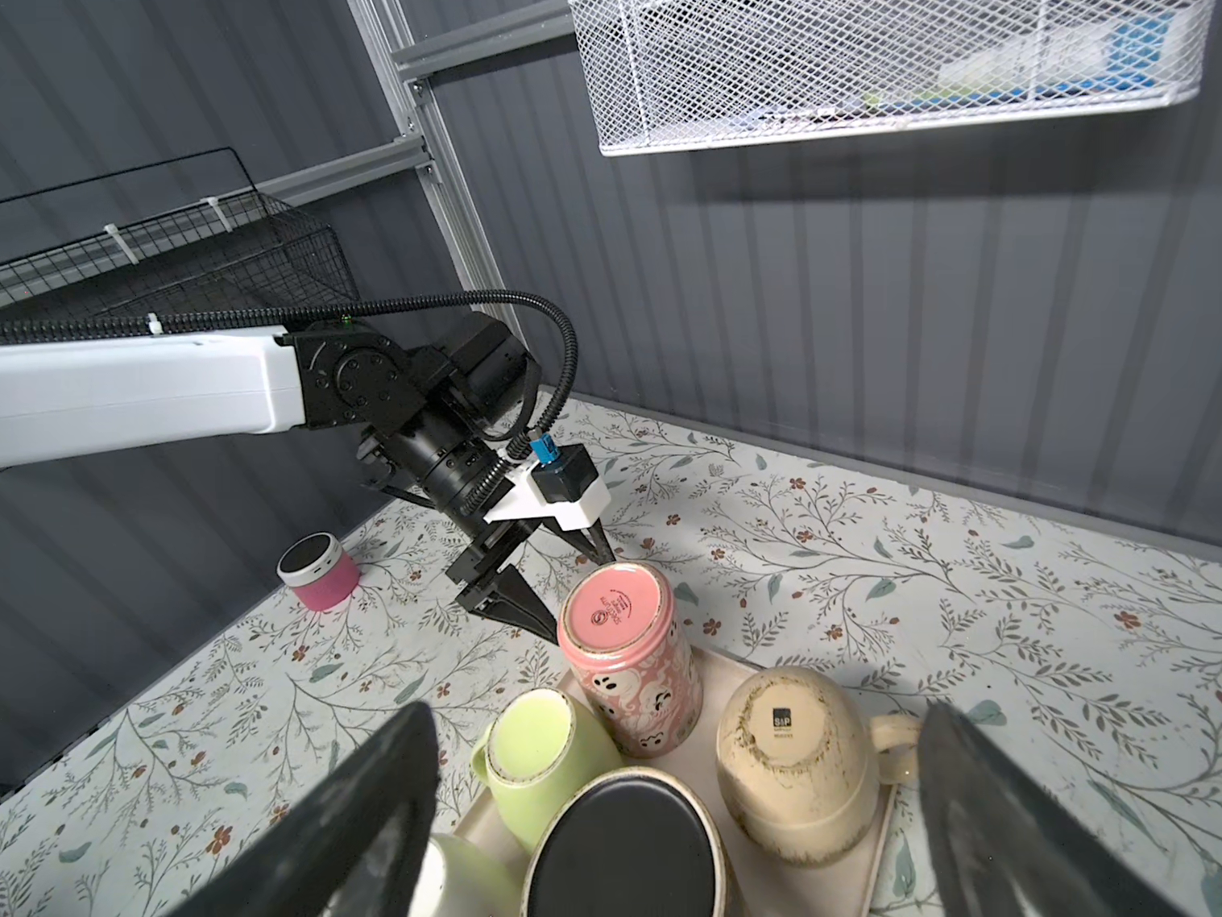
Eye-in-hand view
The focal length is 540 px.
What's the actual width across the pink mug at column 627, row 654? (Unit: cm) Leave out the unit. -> 7.8
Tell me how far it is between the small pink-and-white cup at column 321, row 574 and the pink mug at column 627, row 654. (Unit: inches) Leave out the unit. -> 16.9
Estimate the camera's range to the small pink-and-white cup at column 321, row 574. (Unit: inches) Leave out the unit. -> 23.2
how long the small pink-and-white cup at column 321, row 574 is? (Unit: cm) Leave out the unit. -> 8.4
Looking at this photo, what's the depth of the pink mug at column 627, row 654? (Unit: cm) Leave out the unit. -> 35.0
